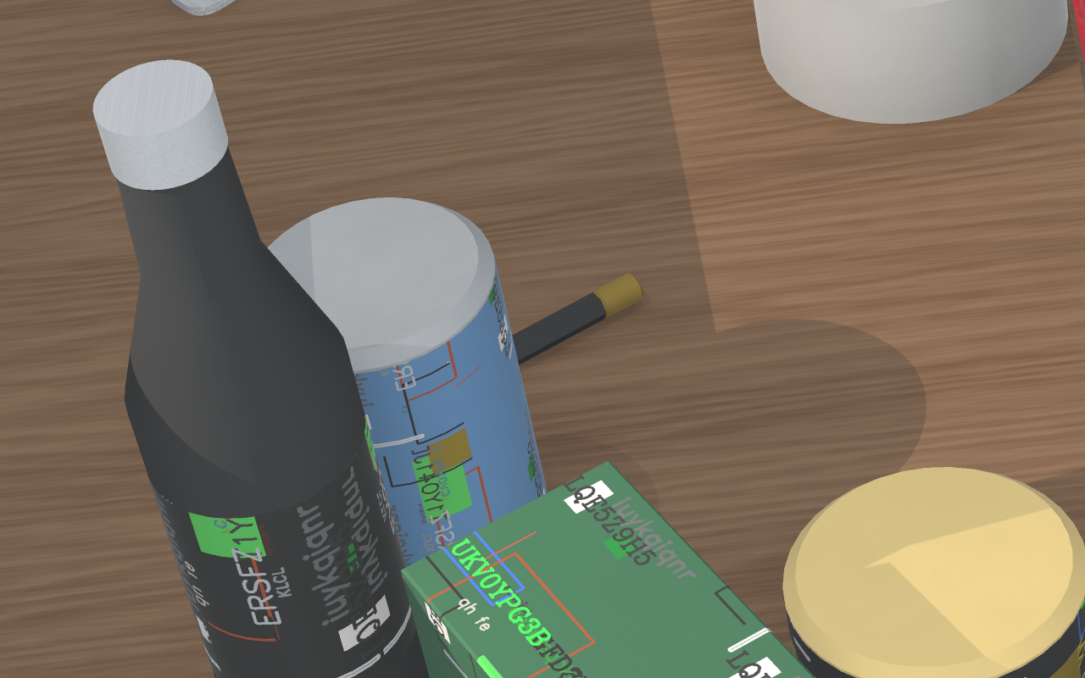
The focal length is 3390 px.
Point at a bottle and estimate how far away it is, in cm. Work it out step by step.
Pixel: (247, 410)
Endpoints: (128, 413), (347, 353)
Size in pixels = √((347 - 128)² + (413 - 353)²) = 227 px
Real size ≈ 5.9 cm
Depth = focal length · real size / size in pixels = 3390 · 5.9 / 227 = 88.1 cm
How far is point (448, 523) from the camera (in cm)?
97.5
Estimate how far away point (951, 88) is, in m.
1.14
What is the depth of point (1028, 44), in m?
1.14
